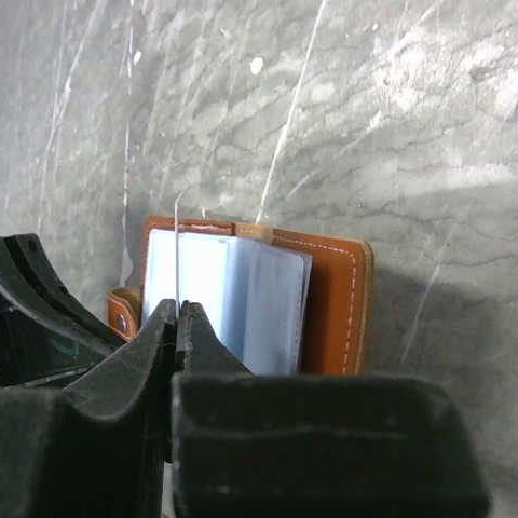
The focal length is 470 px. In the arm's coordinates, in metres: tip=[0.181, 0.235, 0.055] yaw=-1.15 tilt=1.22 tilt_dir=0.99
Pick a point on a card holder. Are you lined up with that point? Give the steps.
Card holder: pixel (336, 323)
Spot straight below the gripper: (262, 311)
Error right in the image ≈ 0.030 m
Error up in the image ≈ -0.002 m
Image right, in the arm's axes = (cos(yaw), sin(yaw)) = (cos(-1.15), sin(-1.15)) = (0.408, -0.913)
Image up, in the arm's axes = (-sin(yaw), cos(yaw)) = (0.913, 0.408)
Move = error right × image right + error up × image up = 0.030 × (0.408, -0.913) + (-0.002) × (0.913, 0.408) = (0.010, -0.028) m
Goal = tip + move = (0.181, 0.235) + (0.010, -0.028) = (0.191, 0.207) m
Length of the move = √(0.010² + (-0.028)²) = 0.030 m
Lined up (within 0.02 m)? 0.030 ≥ 0.02, so no
